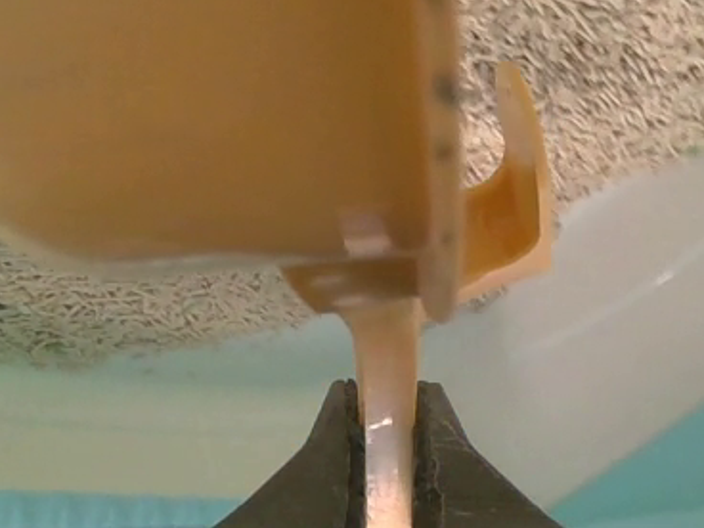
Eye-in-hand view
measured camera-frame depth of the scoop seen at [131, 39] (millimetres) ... 70
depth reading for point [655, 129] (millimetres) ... 220
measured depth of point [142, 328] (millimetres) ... 280
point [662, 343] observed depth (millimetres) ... 243
